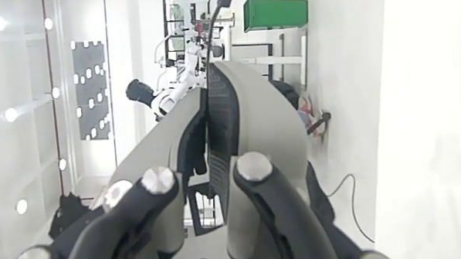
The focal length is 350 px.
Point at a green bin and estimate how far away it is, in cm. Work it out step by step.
Position in the image: (262, 12)
Edges: (243, 14), (307, 14)
Apparent size = 307 - 243 = 64 px
Real size: about 48.0 cm
Depth = focal length * real size / apparent size = 350 * 48.0 / 64 = 262.5 cm
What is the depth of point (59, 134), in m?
6.907
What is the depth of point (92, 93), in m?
7.033
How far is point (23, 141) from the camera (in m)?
5.903
